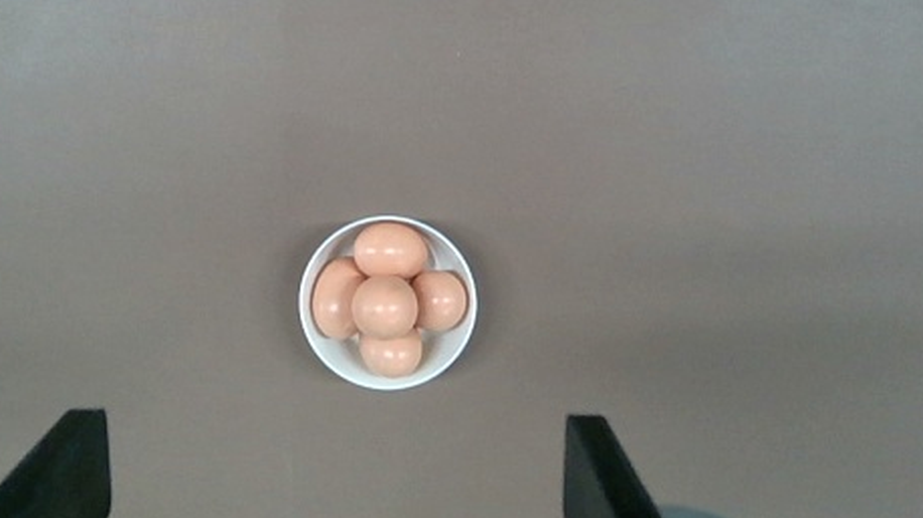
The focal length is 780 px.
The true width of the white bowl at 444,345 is 0.120 m.
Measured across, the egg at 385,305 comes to 0.042 m.
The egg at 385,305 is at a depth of 0.507 m.
